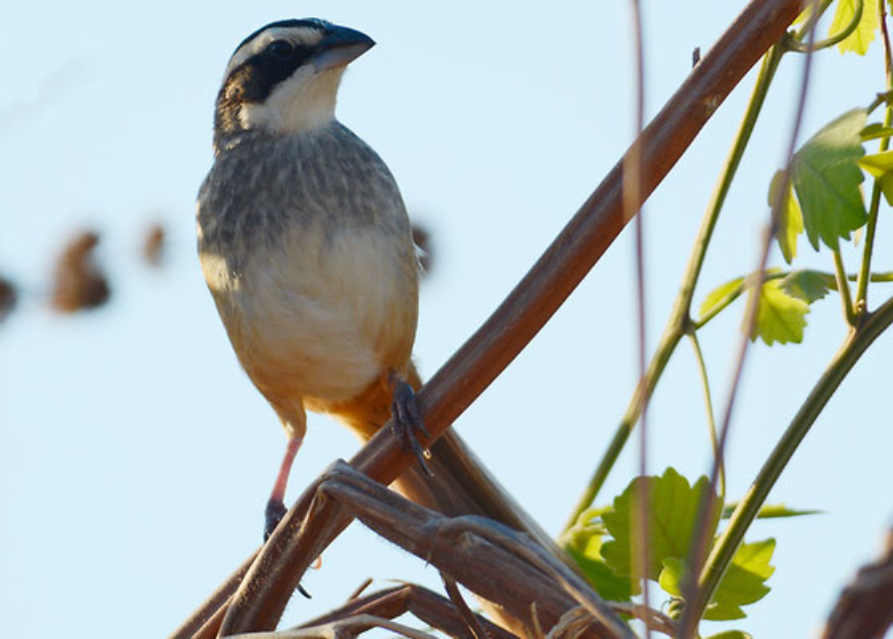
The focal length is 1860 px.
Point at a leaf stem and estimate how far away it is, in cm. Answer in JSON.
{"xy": [689, 285], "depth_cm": 34.7}
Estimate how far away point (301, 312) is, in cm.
48.2
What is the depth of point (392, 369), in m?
0.499
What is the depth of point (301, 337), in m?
0.485
